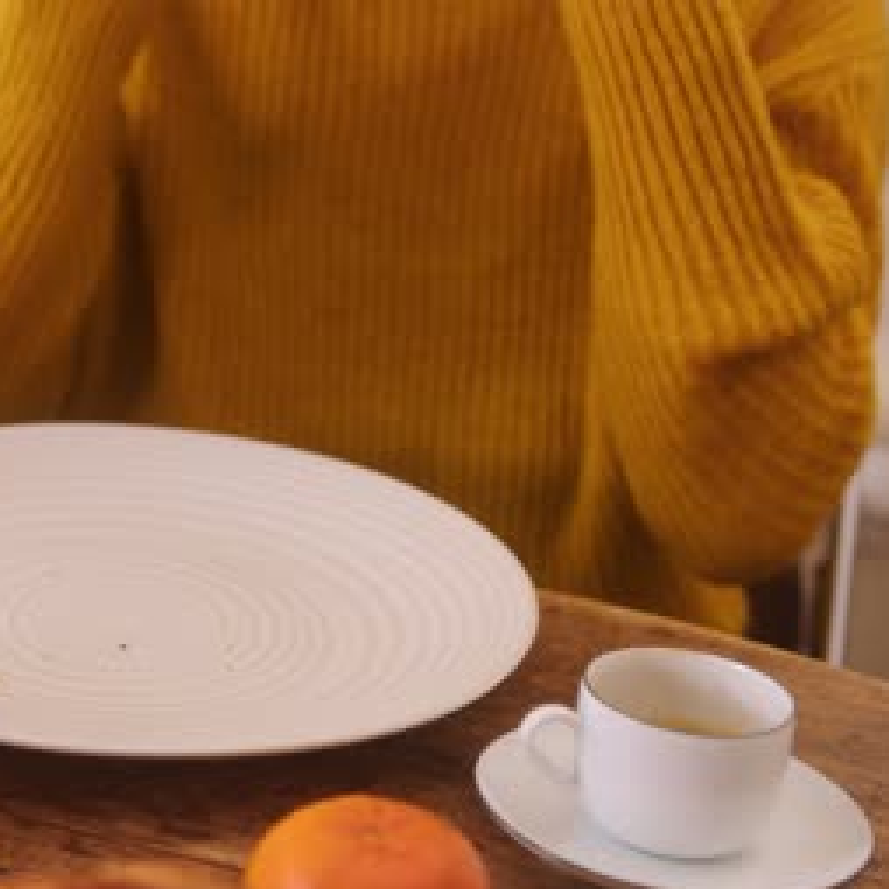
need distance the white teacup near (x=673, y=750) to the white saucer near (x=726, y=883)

Just about 42 millimeters.

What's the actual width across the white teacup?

About 59 millimeters, judging by the image.

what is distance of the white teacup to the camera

The camera is 869 millimeters from the white teacup.

